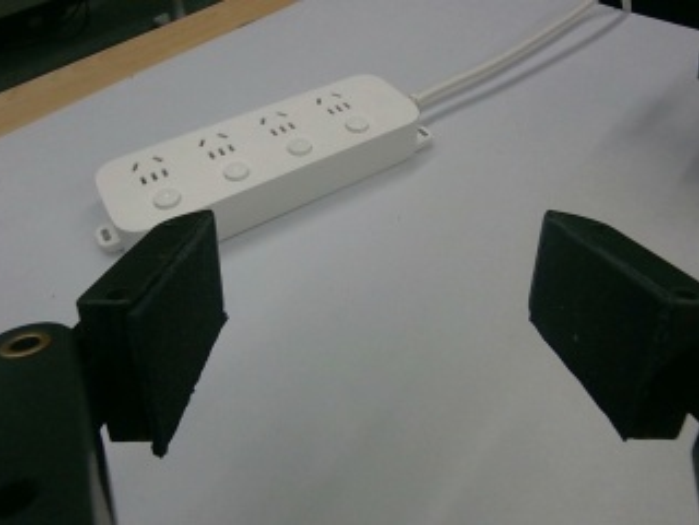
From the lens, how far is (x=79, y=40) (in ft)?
5.995

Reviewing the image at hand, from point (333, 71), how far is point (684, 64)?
304 mm

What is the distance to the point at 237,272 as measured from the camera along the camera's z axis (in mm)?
271

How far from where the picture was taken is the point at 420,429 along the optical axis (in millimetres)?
215

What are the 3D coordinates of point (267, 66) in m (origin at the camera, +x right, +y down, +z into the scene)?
(-0.071, -0.169, 0.409)

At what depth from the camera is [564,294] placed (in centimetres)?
10.0

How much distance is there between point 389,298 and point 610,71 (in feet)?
1.010

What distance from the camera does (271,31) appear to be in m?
0.448

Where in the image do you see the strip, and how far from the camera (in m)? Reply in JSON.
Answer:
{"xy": [258, 162], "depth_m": 0.282}

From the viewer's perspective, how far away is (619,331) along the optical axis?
0.277 ft

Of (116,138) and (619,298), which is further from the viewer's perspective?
(116,138)

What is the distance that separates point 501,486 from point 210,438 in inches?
5.04

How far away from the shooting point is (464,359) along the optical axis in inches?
9.30

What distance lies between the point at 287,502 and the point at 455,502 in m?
0.070

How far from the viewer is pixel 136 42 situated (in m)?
0.474

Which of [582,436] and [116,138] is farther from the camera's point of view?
[116,138]

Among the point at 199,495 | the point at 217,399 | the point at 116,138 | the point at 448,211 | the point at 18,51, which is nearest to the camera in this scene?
the point at 199,495

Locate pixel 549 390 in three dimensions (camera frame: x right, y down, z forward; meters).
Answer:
(0.095, 0.061, 0.226)
